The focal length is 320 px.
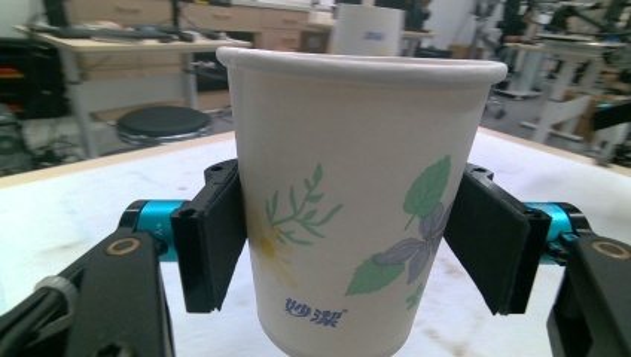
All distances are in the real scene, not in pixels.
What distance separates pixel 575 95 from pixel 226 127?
2.786 meters

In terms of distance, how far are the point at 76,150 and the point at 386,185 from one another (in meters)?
2.056

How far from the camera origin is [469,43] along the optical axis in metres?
4.652

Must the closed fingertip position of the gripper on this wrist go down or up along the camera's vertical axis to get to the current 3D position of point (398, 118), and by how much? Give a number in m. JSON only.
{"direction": "up", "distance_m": 0.019}

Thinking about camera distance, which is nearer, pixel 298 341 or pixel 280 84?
pixel 280 84

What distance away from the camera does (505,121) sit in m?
3.213

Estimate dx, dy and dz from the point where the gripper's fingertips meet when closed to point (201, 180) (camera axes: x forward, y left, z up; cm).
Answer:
(23.2, 13.2, 0.5)

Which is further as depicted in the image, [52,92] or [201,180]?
[52,92]

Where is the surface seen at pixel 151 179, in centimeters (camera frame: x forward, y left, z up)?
(33.8, 17.3, -0.1)

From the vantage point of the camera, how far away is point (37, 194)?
29.6cm

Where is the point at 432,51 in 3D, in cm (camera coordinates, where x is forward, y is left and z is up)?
(431.6, -156.5, 170.3)

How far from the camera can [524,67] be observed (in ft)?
14.713

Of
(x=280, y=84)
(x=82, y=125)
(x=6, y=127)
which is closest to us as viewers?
(x=280, y=84)

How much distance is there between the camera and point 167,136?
3.417 feet

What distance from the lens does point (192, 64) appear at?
6.070 feet

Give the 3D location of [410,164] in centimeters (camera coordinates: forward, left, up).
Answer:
(6.5, -1.9, 0.3)

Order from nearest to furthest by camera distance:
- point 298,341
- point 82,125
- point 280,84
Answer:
point 280,84 < point 298,341 < point 82,125

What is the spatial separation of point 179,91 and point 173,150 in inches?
65.89

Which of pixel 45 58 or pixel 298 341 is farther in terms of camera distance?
pixel 45 58

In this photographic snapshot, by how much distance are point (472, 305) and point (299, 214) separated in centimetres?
20.6

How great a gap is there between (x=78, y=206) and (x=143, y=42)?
1.223 m

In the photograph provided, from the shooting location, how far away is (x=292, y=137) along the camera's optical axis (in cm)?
6.5

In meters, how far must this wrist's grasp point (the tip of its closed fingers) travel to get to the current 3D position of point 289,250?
0.040

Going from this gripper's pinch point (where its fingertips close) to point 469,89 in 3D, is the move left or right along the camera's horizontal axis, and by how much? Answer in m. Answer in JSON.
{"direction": "right", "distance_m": 0.020}

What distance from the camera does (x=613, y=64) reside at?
1.226 metres

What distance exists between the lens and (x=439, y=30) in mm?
4507

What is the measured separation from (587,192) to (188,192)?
0.480 metres
